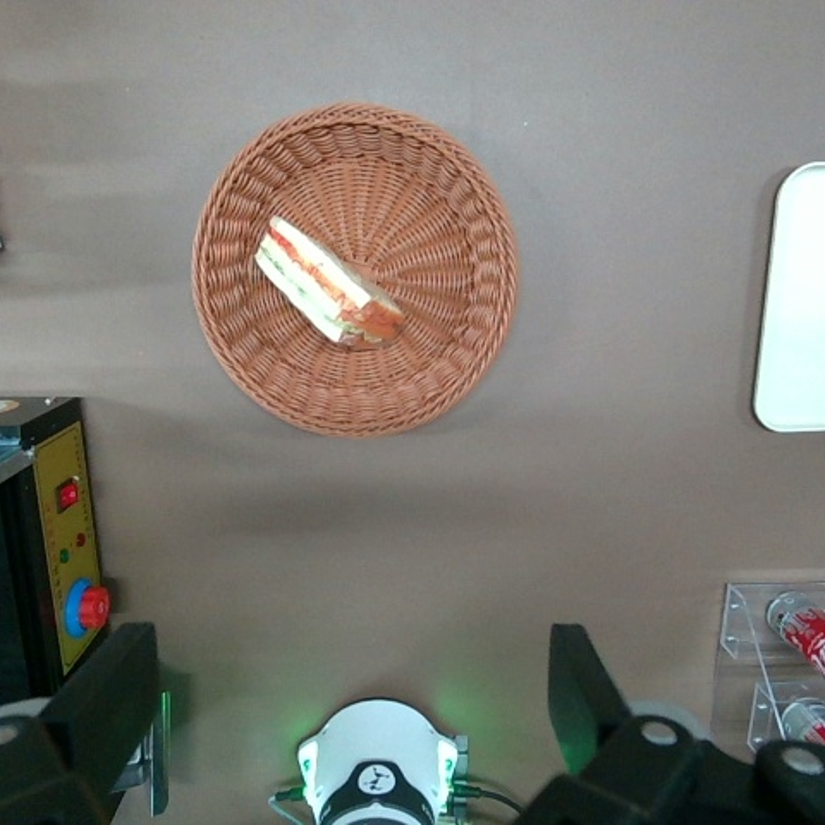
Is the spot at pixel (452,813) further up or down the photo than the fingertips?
down
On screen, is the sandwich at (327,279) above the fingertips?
yes
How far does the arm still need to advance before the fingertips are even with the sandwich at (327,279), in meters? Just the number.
0.413
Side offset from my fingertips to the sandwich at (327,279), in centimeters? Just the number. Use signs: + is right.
-5.3
